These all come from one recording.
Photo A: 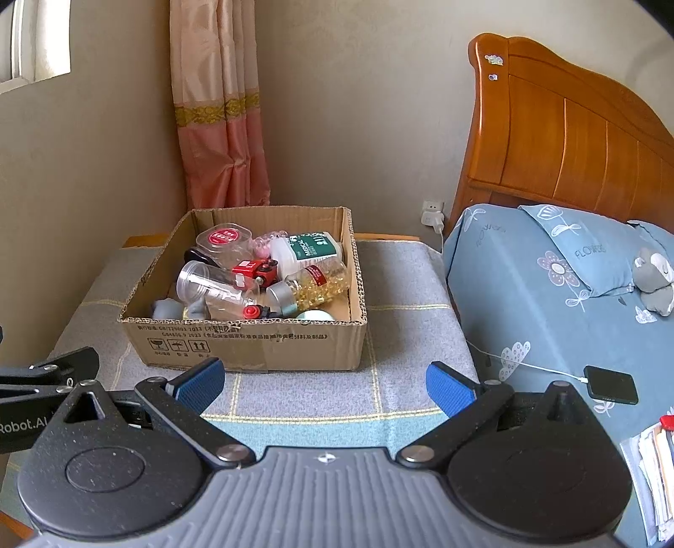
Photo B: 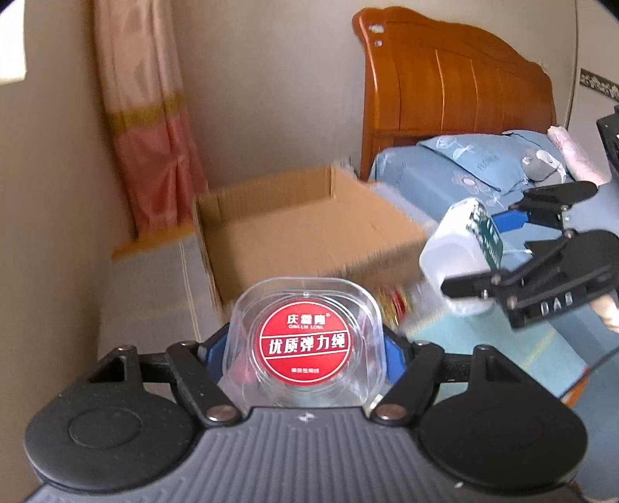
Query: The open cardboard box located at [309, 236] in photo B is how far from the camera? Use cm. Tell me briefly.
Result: 42.6 cm from the camera.
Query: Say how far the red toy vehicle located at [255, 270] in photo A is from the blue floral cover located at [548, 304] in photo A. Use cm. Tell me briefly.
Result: Estimated: 62.9 cm.
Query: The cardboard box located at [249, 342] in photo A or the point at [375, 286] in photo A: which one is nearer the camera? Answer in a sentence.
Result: The cardboard box located at [249, 342] in photo A is nearer.
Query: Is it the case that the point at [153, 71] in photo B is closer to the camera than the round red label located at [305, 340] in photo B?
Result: Nope
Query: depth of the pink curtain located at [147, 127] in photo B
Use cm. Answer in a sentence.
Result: I'd say 58.5 cm.
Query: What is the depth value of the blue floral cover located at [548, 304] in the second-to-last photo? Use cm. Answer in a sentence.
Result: The blue floral cover located at [548, 304] in the second-to-last photo sits about 58.7 cm away.
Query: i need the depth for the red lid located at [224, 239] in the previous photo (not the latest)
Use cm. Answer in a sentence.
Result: It's about 41.9 cm away.
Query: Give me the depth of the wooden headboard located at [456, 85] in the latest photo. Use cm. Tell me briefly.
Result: Somewhere near 100.8 cm.
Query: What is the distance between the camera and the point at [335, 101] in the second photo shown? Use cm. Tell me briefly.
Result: About 106.5 cm.
